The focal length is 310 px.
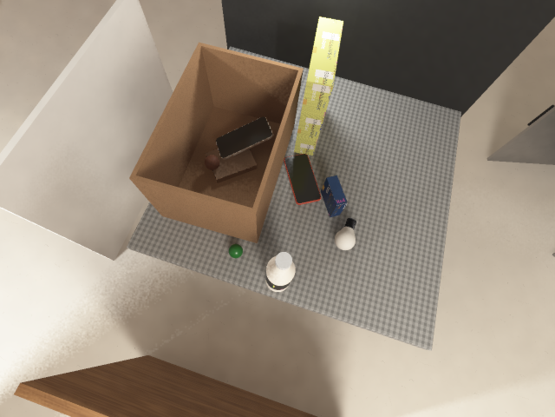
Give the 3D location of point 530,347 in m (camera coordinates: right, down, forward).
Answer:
(1.063, 0.582, 1.318)

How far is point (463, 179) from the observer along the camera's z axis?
1.60m

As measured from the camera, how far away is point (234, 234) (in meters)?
0.78

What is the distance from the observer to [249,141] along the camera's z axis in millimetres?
850

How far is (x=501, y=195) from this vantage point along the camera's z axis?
1574mm

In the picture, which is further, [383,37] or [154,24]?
[154,24]

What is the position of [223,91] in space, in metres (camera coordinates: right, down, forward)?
(-0.152, -0.326, 0.877)

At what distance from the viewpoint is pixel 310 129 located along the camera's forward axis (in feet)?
2.62

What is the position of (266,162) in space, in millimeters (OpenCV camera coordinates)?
(-31, -132, 890)

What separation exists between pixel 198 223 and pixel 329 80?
45.3cm

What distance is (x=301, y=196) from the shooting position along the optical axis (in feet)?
2.79

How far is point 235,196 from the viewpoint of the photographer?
84.7 centimetres

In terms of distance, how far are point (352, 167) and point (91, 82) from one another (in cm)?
81.0

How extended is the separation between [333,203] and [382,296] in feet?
0.85

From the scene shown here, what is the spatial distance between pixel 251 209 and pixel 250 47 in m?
0.68

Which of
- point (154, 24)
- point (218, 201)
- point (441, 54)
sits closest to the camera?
point (218, 201)

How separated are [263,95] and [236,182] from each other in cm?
24.3

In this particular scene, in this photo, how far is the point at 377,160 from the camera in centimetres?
91.3

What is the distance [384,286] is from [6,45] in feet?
7.66

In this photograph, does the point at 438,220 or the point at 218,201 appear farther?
the point at 438,220

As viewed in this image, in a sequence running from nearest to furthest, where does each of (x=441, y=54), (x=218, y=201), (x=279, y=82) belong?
(x=218, y=201), (x=279, y=82), (x=441, y=54)

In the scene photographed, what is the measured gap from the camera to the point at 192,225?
0.81 meters

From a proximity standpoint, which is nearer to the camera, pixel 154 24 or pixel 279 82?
pixel 279 82
